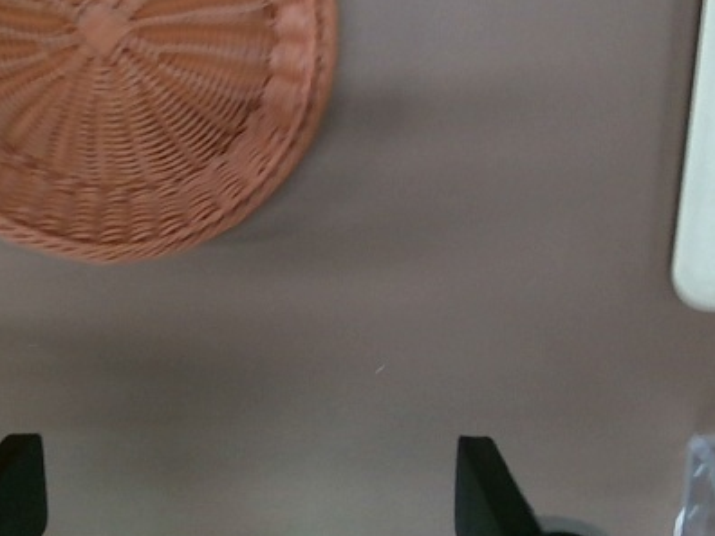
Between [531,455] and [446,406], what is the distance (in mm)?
89

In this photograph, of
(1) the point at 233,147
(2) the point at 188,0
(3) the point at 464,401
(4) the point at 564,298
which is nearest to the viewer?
(2) the point at 188,0

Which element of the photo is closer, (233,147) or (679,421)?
(233,147)

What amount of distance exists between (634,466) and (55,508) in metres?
0.502

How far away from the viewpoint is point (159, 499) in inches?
24.20

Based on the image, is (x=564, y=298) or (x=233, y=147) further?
(x=564, y=298)

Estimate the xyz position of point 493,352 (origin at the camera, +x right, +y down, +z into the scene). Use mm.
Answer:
(106, 66, 564)

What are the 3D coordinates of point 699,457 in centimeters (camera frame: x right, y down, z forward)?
(28.1, 15.6, 60.9)

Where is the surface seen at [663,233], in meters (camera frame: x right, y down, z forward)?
(0.222, -0.026, 0.525)

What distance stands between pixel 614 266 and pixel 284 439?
0.973ft

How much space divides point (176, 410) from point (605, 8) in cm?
44.0

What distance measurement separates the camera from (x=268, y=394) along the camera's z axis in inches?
22.56

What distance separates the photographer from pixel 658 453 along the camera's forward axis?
610 mm

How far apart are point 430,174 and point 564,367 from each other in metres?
0.196

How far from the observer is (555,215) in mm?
516

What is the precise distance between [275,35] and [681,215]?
31.5cm

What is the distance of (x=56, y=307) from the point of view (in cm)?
53.3

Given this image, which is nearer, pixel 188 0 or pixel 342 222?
pixel 188 0

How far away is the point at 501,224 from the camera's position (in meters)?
0.518

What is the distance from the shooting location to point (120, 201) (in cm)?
47.3

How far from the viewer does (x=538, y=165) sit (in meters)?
0.499

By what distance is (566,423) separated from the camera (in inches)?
23.41

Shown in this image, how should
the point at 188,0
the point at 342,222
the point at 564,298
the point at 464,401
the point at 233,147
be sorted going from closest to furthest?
the point at 188,0 < the point at 233,147 < the point at 342,222 < the point at 564,298 < the point at 464,401
